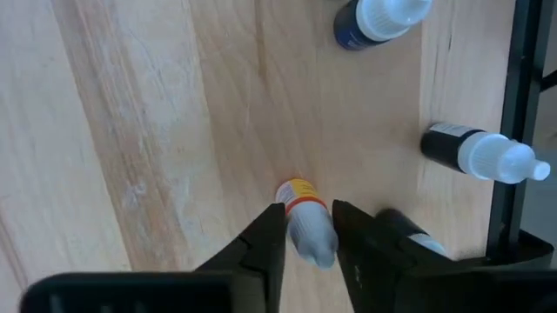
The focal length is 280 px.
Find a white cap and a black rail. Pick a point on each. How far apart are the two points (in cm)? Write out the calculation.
White cap: at (305, 218), depth ≈ 9.4 cm
Black rail: at (513, 130), depth ≈ 13.9 cm
Gap in the image plane ≈ 11.4 cm
Depth gap = 13.9 - 9.4 = 4.5 cm
Total distance = √(gap in the image plane² + depth gap²) = √(11.4² + 4.5²) = 12.3 cm
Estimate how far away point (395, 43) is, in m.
0.117
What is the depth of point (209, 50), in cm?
10.7
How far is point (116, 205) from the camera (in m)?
0.118
